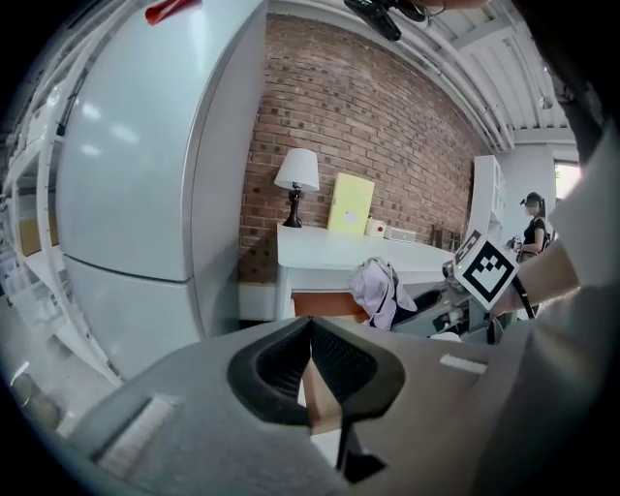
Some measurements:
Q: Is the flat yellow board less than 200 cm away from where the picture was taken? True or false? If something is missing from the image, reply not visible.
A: True
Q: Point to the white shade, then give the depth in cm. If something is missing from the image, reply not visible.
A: 298,174, 57 cm
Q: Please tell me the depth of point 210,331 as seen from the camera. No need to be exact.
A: 32 cm
